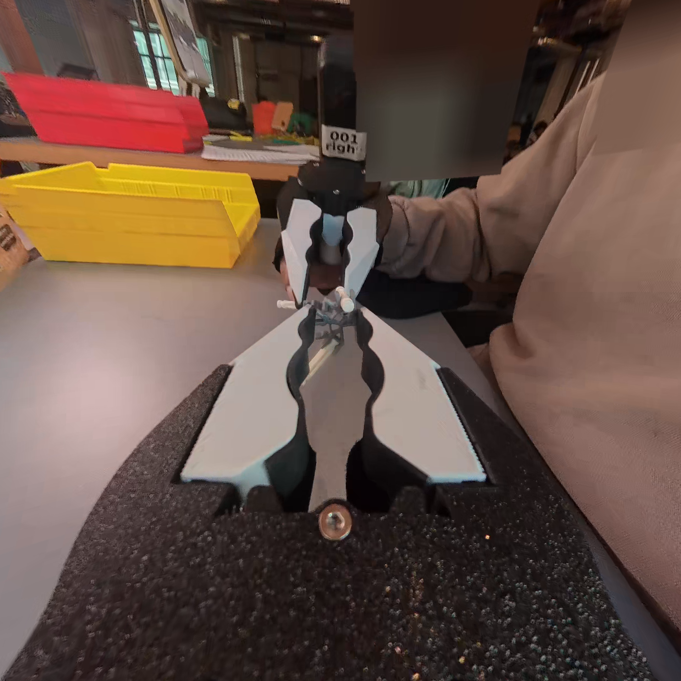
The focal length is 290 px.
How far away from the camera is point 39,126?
1.800ft

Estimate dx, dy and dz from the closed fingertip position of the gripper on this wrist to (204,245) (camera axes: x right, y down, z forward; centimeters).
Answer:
(-19.9, -12.4, 26.5)

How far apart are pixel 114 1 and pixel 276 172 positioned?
268.31 inches

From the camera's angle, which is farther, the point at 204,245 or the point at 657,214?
the point at 204,245

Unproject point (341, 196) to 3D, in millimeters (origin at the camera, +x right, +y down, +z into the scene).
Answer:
(0, -122, 242)

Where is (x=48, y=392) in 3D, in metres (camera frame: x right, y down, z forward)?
(-0.242, 0.043, 0.237)

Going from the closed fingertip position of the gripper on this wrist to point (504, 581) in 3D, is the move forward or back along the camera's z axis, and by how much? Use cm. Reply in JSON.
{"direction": "back", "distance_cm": 10.8}

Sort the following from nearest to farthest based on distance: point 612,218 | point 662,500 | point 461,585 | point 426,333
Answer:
point 461,585, point 662,500, point 612,218, point 426,333

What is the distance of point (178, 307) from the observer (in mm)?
354

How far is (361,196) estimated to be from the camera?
241 millimetres

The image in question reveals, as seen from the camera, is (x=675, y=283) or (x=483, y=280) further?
(x=483, y=280)

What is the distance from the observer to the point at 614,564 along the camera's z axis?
6.69 inches

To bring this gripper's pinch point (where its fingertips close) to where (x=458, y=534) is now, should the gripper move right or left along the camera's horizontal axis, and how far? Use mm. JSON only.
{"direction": "right", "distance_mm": 21}

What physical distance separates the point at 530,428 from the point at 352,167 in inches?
10.44

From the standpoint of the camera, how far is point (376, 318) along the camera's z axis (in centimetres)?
12.4

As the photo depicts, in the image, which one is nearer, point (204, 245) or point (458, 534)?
point (458, 534)

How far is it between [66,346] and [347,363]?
0.278 meters

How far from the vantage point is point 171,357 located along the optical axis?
0.283 metres

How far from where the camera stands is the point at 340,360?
0.979 feet

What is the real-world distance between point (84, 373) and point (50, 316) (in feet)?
0.408

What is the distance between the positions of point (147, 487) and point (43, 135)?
2.791ft

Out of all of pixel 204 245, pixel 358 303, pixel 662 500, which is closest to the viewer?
pixel 662 500

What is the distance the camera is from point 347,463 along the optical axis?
0.682ft

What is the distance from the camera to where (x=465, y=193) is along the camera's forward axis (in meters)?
0.389

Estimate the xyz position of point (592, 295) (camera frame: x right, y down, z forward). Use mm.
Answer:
(179, -32, 203)

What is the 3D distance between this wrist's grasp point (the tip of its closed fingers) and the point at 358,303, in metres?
0.242

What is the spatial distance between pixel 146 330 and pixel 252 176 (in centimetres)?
46.0
